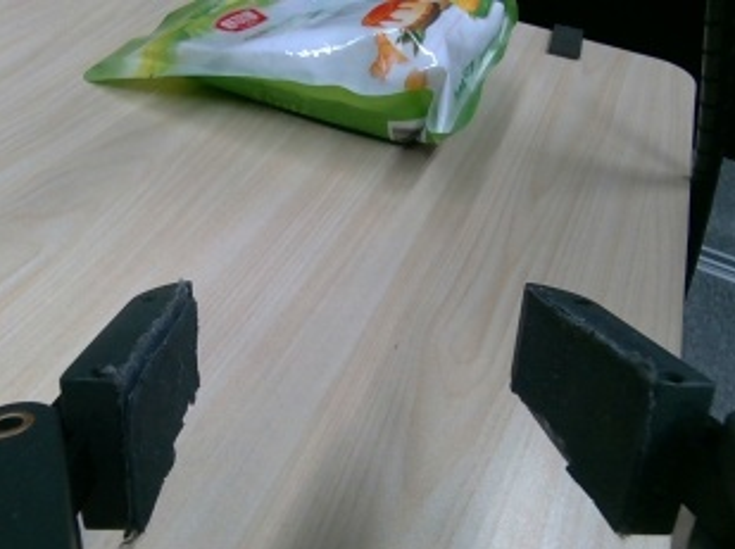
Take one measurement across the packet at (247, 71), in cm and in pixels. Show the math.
Actual size ≈ 21.2 cm
Edge pixels: (86, 71), (488, 71)
Size in pixels = 488 - 86 = 402 px
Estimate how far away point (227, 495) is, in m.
0.15
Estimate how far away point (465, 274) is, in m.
0.21
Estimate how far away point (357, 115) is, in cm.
24.3
